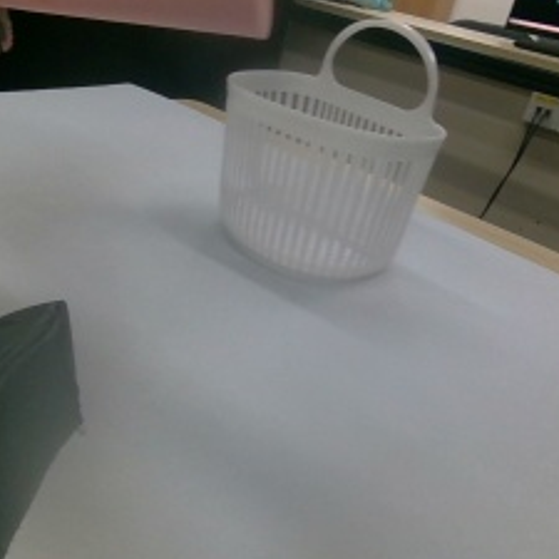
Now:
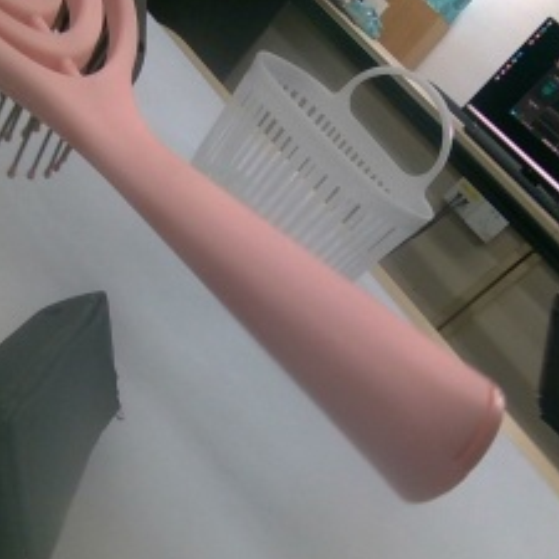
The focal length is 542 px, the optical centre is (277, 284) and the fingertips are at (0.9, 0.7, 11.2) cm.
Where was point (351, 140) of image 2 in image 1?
[349, 107]
